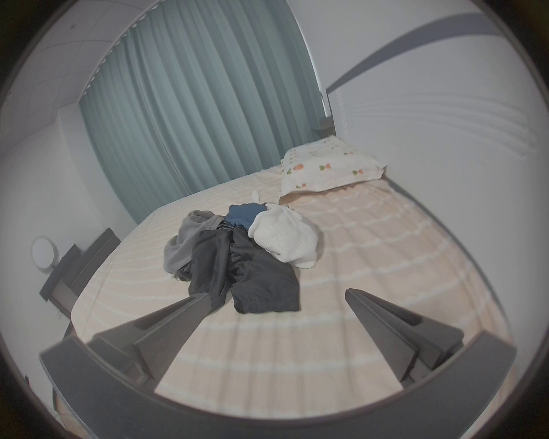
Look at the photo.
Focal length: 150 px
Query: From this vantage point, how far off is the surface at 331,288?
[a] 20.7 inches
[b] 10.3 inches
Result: b
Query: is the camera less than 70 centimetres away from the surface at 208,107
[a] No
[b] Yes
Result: a
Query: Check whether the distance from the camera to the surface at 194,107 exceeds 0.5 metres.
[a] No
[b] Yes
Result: b
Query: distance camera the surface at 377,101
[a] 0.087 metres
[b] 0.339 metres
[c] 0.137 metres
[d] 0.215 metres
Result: b
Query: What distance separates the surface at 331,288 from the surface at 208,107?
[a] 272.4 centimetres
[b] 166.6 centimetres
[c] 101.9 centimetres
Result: b
